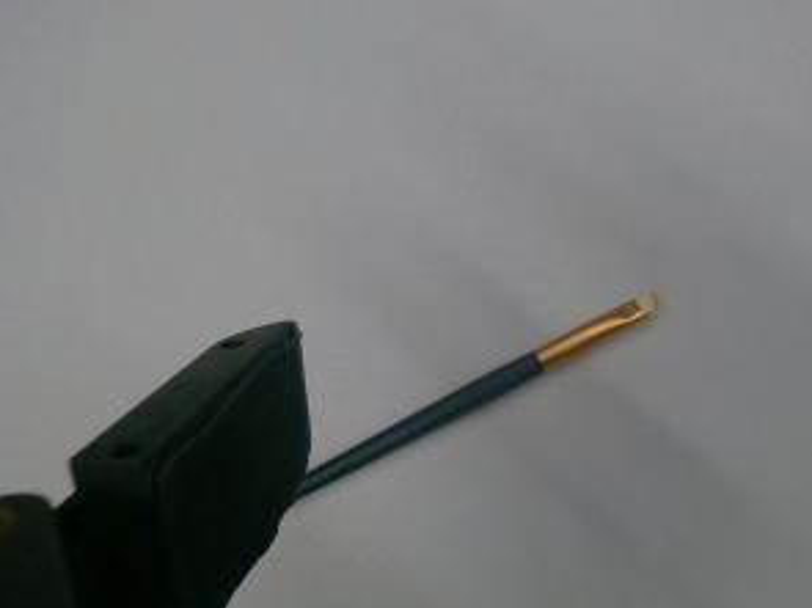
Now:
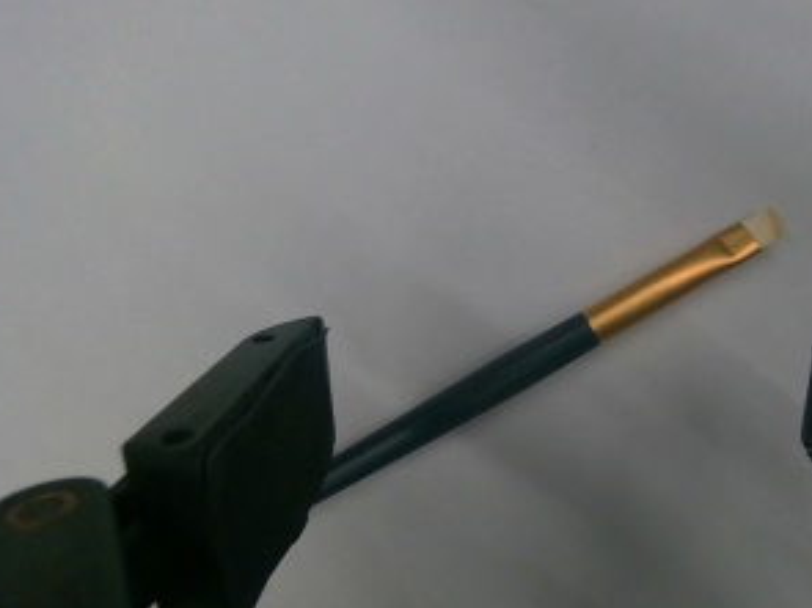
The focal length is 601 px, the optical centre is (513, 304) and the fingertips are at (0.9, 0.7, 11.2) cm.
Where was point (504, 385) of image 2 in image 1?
[477, 397]
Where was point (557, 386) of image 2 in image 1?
[515, 402]
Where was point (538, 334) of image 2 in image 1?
[501, 365]
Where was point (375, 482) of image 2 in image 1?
[357, 479]
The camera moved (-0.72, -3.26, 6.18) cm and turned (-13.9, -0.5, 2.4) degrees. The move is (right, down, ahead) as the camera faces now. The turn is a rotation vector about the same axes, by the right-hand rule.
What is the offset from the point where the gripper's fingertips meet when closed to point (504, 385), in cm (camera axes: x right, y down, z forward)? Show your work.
Match in image 1: (477, 397)
Lens distortion: small
With the camera's turn undone = (477, 397) rotated by (13.9, 0.5, -2.4) degrees = (483, 252)
Disparity in y = 252 − 385 = -133 px
Pixels from centre = 252 − 304 = -52 px
Depth = (focal length × move down − pixels from centre × move ahead) ÷ disparity = (601 × (-3.26) − (-52) × 6.18) ÷ (-133) = (-1959.26 − (-321.36)) ÷ (-133) = -1637.9 ÷ (-133) = 12.3 cm
Right of the camera = (x − centre x) × depth ÷ focal length = (504 − 513) × 12.3 ÷ 601 = -0.2 cm
Down from the camera = (y − centre y) × depth ÷ focal length = (385 − 304) × 12.3 ÷ 601 = 1.7 cm
From the fingertips = (right, down, depth) − fingertips = (-0.2, 1.7, 12.3) − (0.9, 0.7, 11.2) = (-1.1, 1.0, 1.1) cm
If I closed now, would that point be between the fingertips? maybe
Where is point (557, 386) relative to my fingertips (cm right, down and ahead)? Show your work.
Match in image 1: (515, 402)
Lens distortion: small
With the camera's turn undone = (515, 402) rotated by (13.9, 0.5, -2.4) degrees = (521, 255)
Disparity in y = 255 − 386 = -131 px
Pixels from centre = 255 − 304 = -49 px
Depth = (focal length × move down − pixels from centre × move ahead) ÷ disparity = (601 × (-3.26) − (-49) × 6.18) ÷ (-131) = (-1959.26 − (-302.82)) ÷ (-131) = -1656.44 ÷ (-131) = 12.6 cm
Right of the camera = (x − centre x) × depth ÷ focal length = (557 − 513) × 12.6 ÷ 601 = 0.9 cm
Down from the camera = (y − centre y) × depth ÷ focal length = (386 − 304) × 12.6 ÷ 601 = 1.7 cm
From the fingertips = (right, down, depth) − fingertips = (0.9, 1.7, 12.6) − (0.9, 0.7, 11.2) = (0.0, 1.0, 1.4) cm
If I closed now, would that point be between the fingertips? maybe
